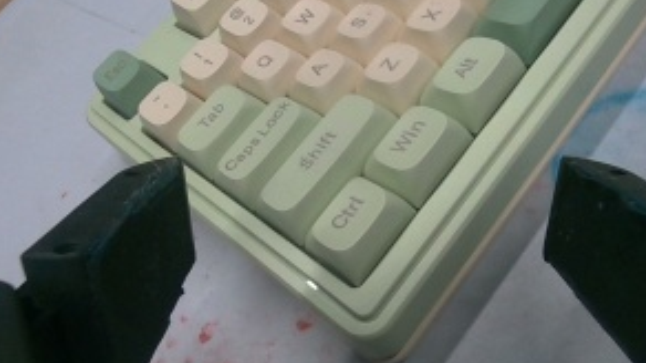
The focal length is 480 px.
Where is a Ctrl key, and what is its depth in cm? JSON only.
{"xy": [357, 231], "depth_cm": 10.7}
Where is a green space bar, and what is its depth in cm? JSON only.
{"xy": [529, 12], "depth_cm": 11.8}
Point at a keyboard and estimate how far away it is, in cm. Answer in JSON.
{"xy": [363, 87], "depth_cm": 12.8}
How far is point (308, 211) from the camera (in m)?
0.115
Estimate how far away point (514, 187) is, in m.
0.119
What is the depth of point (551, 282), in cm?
11.5
